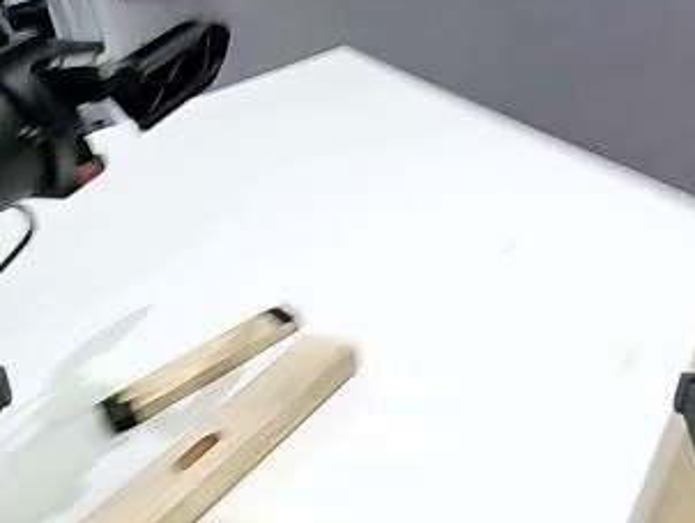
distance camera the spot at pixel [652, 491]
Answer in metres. 0.194 metres
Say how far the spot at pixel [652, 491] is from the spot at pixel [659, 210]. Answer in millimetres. 364 millimetres
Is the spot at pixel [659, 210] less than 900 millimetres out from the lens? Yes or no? yes
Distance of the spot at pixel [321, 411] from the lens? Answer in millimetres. 397 millimetres
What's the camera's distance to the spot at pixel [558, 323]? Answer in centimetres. 43.1 centimetres
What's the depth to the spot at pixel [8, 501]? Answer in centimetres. 37.0 centimetres
